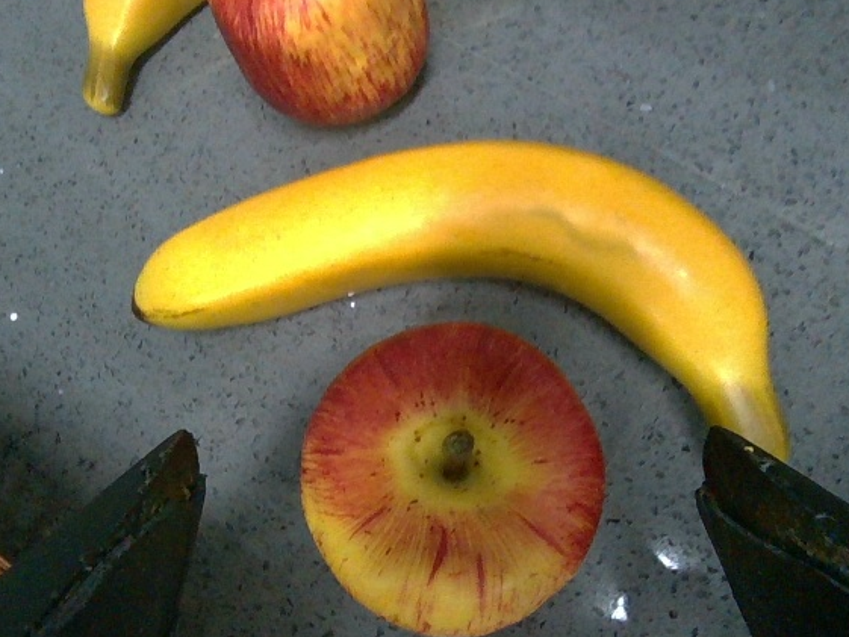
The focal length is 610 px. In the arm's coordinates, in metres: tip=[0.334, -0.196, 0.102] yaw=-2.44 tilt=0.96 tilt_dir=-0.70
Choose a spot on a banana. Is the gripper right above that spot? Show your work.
Banana: at (568, 221)
Going straight down, the gripper lands at: (446, 451)
Gap right in the picture ≈ 0.030 m
Gap up in the picture ≈ 0.064 m
Picture right, in the arm's axes = (cos(yaw), sin(yaw)) = (cos(-2.44), sin(-2.44)) = (-0.764, -0.645)
Picture up, in the arm's axes = (-sin(yaw), cos(yaw)) = (0.645, -0.764)
Move = gap right * picture right + gap up * picture up = 0.030 * (-0.764, -0.645) + 0.064 * (0.645, -0.764) = (0.018, -0.068) m
New position = tip + move = (0.334, -0.196) + (0.018, -0.068) = (0.352, -0.264) m
Distance to move = sqrt(0.018^2 + (-0.068)^2) = 0.070 m
Lined up (within 0.02 m)? 0.070 >= 0.02, so no
